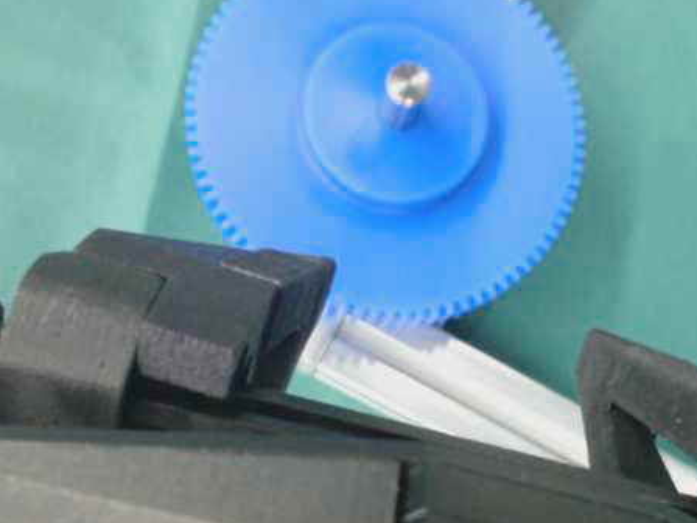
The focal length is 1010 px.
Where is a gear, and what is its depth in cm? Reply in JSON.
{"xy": [397, 136], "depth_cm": 28.0}
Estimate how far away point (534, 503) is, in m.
0.098
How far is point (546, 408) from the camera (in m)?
0.304
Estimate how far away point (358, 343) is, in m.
0.302
